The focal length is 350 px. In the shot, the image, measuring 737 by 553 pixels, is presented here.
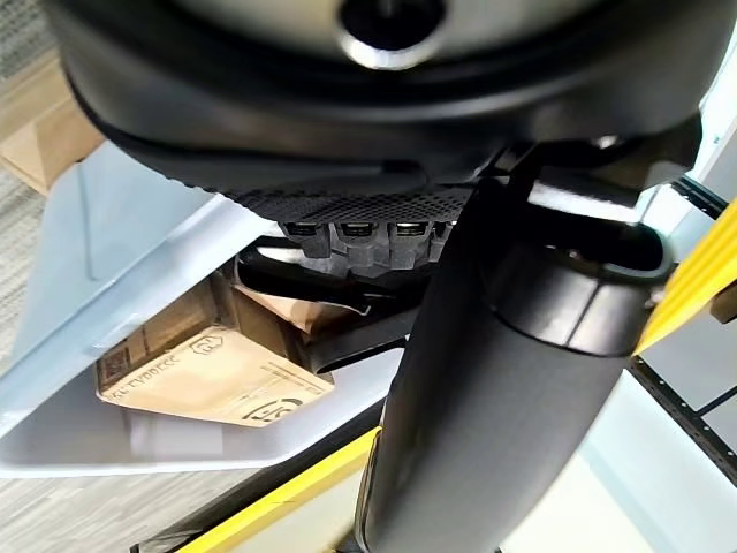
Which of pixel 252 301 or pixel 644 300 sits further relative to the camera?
pixel 252 301

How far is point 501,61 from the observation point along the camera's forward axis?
4.2 centimetres

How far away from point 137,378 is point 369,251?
1.027 feet

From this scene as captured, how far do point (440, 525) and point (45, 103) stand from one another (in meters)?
0.562

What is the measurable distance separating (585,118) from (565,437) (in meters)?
0.051

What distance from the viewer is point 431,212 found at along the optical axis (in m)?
0.082

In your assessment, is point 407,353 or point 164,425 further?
point 164,425

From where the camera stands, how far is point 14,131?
36.6cm

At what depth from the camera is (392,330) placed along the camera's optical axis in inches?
16.90

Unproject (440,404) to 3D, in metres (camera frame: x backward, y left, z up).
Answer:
(-0.064, -0.010, -0.020)

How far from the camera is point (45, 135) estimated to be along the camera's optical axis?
36.6cm

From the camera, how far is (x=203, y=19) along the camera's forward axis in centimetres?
3.9

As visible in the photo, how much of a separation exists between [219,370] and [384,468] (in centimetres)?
33.8

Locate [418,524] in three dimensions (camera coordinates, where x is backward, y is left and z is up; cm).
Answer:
(-7.8, -0.7, -5.1)

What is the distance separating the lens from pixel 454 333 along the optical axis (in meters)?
0.060

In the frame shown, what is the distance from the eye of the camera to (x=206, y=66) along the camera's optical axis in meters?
0.042

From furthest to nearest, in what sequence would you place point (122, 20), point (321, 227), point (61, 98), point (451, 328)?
point (61, 98) > point (321, 227) > point (451, 328) > point (122, 20)

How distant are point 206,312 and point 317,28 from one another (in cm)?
33.0

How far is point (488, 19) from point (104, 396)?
0.412m

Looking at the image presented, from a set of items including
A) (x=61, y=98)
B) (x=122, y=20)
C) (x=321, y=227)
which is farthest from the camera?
(x=61, y=98)

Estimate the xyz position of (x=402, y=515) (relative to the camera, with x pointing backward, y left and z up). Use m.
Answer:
(-0.079, -0.004, -0.050)

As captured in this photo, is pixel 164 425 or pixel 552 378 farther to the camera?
pixel 164 425

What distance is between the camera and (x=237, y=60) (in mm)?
43
